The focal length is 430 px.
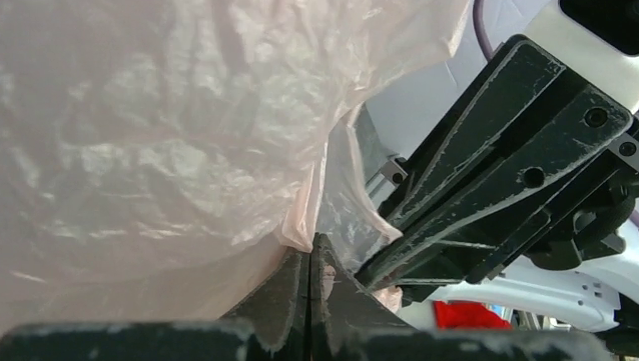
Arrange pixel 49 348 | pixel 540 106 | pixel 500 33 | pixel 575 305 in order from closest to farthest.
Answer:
pixel 49 348
pixel 540 106
pixel 575 305
pixel 500 33

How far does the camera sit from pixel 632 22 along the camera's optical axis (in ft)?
0.559

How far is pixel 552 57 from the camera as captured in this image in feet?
0.584

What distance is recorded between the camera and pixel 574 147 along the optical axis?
166mm

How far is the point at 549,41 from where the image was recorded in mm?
186

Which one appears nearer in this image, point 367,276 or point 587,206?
point 367,276

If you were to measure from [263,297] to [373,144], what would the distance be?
64.3 cm

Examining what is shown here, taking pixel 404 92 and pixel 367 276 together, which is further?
pixel 404 92

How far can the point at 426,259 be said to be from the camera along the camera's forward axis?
0.601 feet

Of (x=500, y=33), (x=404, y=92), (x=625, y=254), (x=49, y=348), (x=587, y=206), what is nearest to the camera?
(x=49, y=348)

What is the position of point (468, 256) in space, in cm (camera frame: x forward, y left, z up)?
(19.9, -6.8, -3.5)

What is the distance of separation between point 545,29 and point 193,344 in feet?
0.672

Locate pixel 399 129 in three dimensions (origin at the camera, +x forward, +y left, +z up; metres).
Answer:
(0.744, -0.136, 0.087)

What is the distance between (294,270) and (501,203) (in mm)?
96

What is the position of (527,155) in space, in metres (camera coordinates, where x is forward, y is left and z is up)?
(0.168, -0.081, 0.010)

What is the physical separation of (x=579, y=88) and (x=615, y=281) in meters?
0.284

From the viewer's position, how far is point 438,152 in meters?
0.175

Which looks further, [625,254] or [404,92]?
[404,92]

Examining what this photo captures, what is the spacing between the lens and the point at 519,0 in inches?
23.35

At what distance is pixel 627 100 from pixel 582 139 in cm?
3.0

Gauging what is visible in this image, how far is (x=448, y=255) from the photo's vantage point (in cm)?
19.8

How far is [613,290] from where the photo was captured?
444mm

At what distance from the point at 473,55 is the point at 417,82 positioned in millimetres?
93
